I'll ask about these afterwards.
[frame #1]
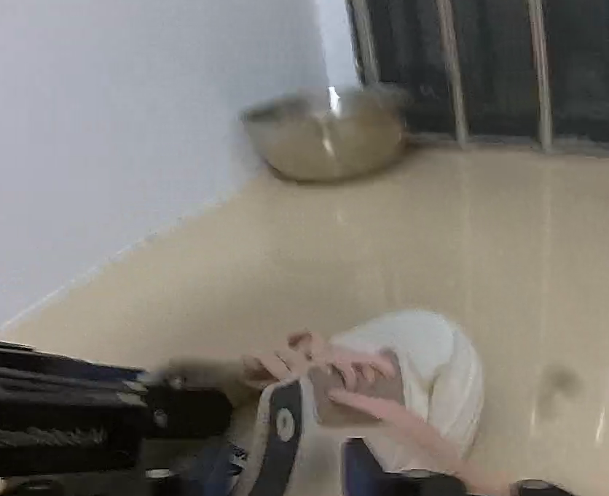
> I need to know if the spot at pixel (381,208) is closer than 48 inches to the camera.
yes
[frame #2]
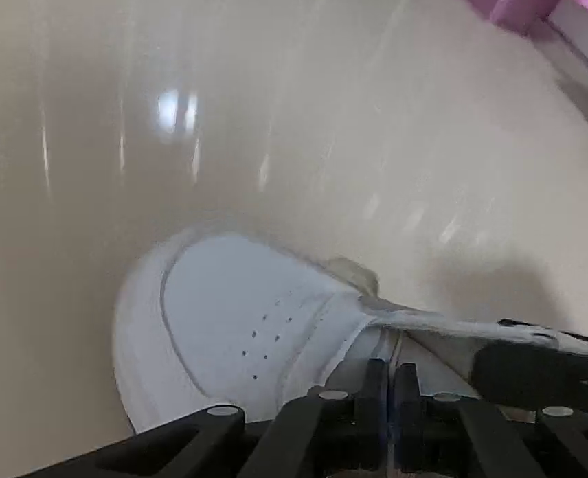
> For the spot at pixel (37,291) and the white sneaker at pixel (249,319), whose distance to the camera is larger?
the spot at pixel (37,291)
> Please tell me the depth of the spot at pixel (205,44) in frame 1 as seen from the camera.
roughly 26.0 inches
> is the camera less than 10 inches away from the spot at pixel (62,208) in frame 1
no
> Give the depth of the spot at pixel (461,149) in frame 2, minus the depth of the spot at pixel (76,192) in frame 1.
-8.5 inches
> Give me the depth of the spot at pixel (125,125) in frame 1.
roughly 22.7 inches
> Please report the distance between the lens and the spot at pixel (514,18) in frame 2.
roughly 21.4 inches
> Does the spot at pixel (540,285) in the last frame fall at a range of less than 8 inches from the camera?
no
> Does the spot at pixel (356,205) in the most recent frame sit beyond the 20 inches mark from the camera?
no
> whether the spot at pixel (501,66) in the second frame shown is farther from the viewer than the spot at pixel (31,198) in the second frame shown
yes
